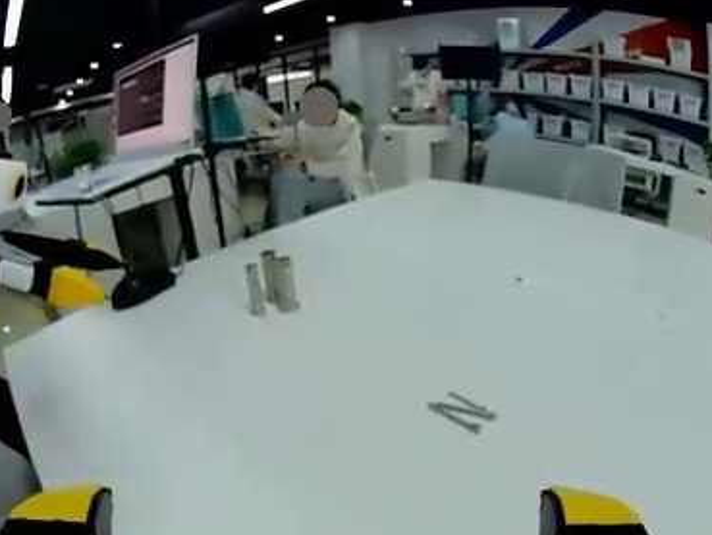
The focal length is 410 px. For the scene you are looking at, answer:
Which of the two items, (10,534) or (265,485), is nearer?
(10,534)

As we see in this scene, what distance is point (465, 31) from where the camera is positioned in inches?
196.74

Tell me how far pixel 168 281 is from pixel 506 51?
5.597 meters

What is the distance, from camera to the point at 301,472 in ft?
0.858

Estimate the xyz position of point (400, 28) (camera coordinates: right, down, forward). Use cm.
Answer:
(74.6, -358.5, 533.0)

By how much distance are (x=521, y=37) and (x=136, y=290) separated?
5.956m

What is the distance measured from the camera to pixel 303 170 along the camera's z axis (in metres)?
2.357

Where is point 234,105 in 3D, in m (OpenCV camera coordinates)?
(-0.579, -0.822, 1.857)

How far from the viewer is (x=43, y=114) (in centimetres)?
398.9

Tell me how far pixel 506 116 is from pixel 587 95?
1315mm

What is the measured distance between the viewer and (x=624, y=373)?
34.2 centimetres

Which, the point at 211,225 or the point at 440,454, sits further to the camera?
the point at 211,225

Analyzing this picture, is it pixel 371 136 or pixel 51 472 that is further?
pixel 371 136

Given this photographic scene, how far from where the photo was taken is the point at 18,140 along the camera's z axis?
3.547m

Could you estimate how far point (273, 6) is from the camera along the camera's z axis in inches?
193.85

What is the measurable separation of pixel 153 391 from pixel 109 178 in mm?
490

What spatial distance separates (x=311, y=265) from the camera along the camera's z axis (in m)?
0.624

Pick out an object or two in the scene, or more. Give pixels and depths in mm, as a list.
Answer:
- white table (637,309): 458 mm
